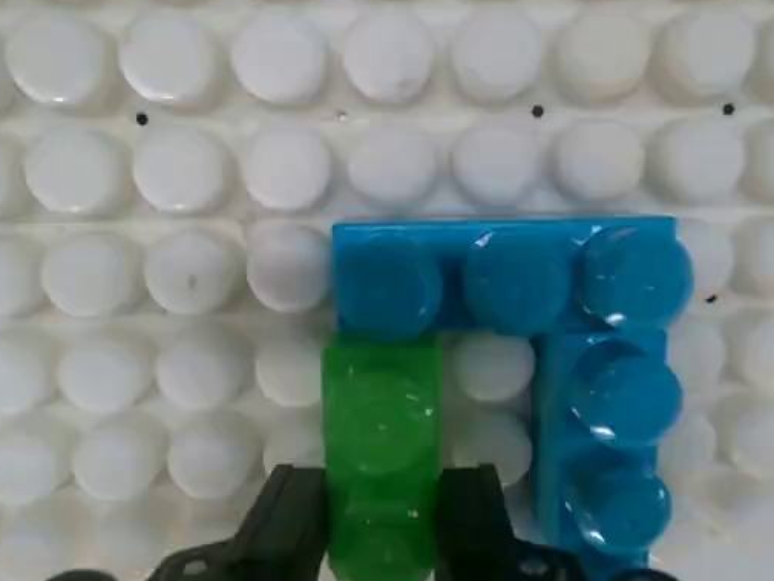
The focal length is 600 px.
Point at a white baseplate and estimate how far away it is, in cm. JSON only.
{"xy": [161, 108], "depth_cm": 18.0}
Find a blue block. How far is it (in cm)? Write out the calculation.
Pixel: (508, 276)
Endpoints: (334, 282), (691, 274)
Size in pixels = √((691 - 334)² + (282 - 274)²) = 357 px
Real size ≈ 8.9 cm
Depth = focal length × real size / size in pixels = 600 × 8.9 / 357 = 15.0 cm
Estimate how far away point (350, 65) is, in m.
0.170
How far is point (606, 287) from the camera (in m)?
0.150
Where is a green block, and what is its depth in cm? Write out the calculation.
Pixel: (379, 387)
Endpoints: (327, 468), (439, 468)
Size in pixels = 439 - 327 = 112 px
Real size ≈ 2.5 cm
Depth = focal length × real size / size in pixels = 600 × 2.5 / 112 = 13.4 cm
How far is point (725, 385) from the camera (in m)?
0.201
